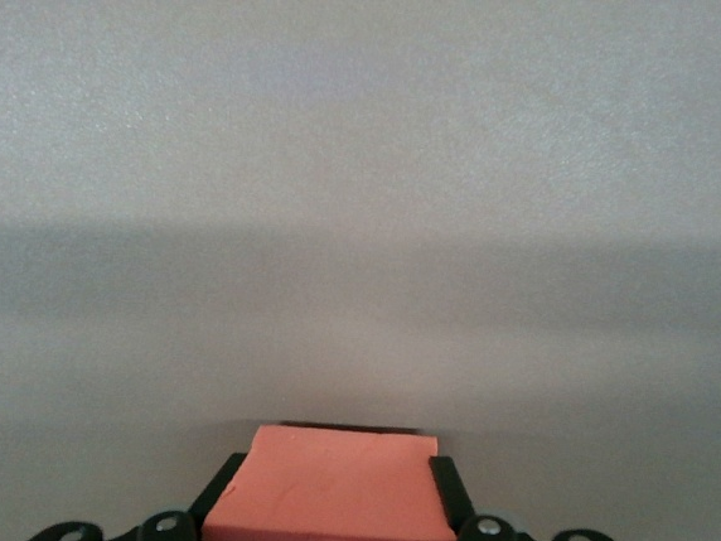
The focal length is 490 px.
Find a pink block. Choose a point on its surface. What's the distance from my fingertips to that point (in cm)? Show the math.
Where the fingertips would meet: at (341, 492), depth ≈ 16.4 cm
Pink block: at (327, 517), depth ≈ 11.8 cm
Forward = object depth - fingertip depth = 11.8 - 16.4 = -4.6 cm
Right of the fingertips ≈ -0.1 cm
Down from the fingertips ≈ -1.1 cm
Straight-line distance = √(forward² + right² + down²) = √((-4.6)² + (-0.1)² + (-1.1)²) = 4.7 cm
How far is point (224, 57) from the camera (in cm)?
14.6
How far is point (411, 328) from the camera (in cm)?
16.5
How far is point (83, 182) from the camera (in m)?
0.154
